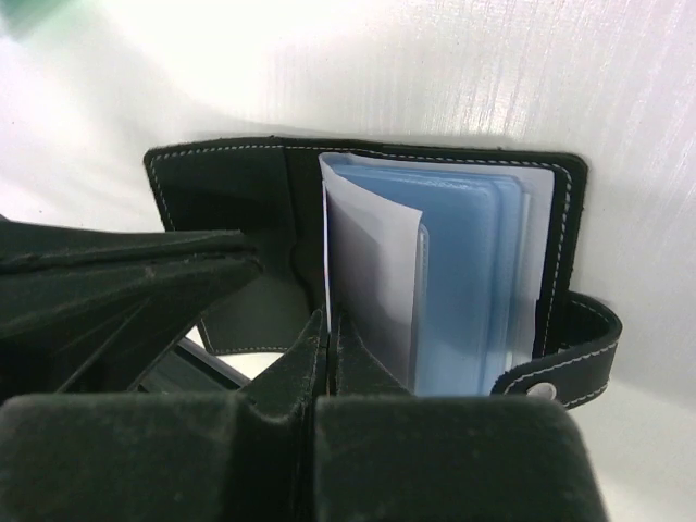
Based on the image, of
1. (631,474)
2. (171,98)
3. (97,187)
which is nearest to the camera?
(631,474)

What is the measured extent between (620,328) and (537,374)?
0.03 m

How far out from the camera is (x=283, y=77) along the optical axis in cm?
14.8

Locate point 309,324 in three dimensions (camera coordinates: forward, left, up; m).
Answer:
(0.127, 0.012, -0.018)

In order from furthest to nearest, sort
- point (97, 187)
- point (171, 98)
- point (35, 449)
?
1. point (97, 187)
2. point (171, 98)
3. point (35, 449)

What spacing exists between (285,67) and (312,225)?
0.06 m

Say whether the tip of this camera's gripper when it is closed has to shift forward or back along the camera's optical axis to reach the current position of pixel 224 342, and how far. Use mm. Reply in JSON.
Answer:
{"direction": "forward", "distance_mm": 44}

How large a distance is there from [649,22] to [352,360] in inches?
3.77

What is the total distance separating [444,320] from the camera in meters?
0.14

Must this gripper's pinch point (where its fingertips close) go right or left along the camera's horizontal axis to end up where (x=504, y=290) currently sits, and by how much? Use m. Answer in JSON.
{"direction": "right", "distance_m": 0.052}

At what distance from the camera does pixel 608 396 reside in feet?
0.44

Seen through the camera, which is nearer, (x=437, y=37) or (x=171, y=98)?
(x=437, y=37)

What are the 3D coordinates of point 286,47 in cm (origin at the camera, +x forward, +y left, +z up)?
(14.1, 2.1, 7.2)

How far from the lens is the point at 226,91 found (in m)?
0.17

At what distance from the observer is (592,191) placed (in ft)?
0.36

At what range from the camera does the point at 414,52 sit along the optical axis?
11.8cm

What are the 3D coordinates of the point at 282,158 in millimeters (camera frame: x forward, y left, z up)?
(151, 24, 37)

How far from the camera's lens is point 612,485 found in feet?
0.49

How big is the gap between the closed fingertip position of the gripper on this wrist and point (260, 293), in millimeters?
45

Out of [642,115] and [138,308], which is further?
[138,308]

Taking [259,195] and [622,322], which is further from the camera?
[259,195]

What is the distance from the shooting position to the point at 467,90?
4.54 inches

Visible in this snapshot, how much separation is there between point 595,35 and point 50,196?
14.31 inches

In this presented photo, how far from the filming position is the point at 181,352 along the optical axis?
12.78 inches

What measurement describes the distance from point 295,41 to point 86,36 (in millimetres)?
130

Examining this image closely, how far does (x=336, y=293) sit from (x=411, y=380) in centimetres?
3.8

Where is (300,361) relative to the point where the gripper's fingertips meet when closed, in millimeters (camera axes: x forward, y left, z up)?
(-53, 5, -3)
